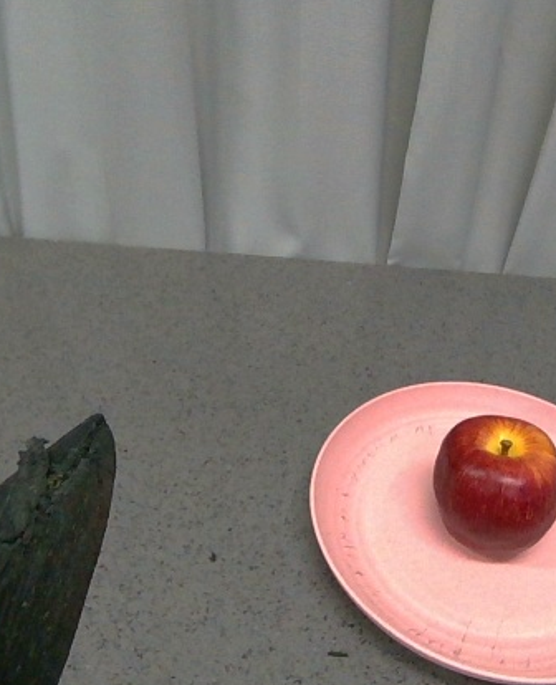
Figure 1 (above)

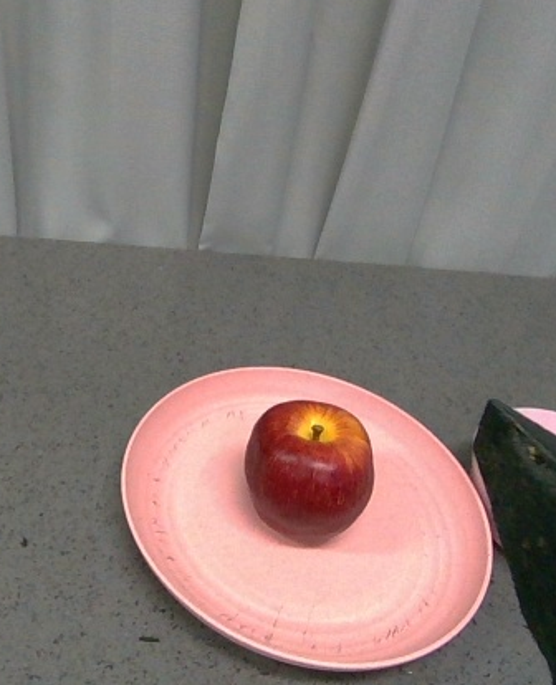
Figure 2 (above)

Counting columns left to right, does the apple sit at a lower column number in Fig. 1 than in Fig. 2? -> no
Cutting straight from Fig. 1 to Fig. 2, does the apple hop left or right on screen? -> left
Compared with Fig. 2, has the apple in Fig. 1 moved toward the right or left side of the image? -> right
